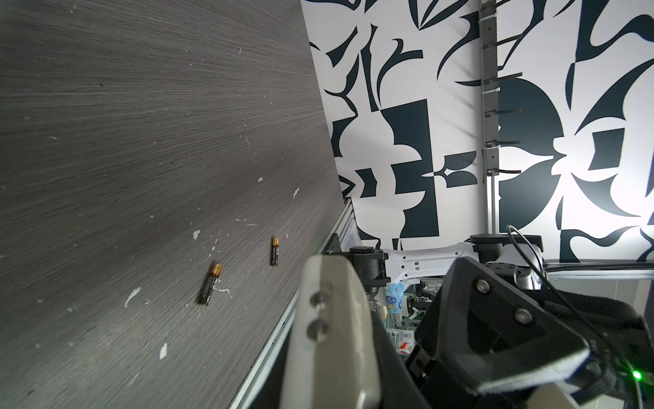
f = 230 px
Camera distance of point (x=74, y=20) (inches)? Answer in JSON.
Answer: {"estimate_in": 7}
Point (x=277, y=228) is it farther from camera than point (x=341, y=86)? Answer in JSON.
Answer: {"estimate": false}
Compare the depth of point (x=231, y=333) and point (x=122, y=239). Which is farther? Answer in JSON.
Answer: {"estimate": "point (x=231, y=333)"}
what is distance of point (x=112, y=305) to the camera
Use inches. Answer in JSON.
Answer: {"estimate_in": 7}
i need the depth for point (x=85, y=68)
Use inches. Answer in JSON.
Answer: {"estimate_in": 7}
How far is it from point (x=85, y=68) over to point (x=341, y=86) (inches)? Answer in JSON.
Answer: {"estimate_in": 24}
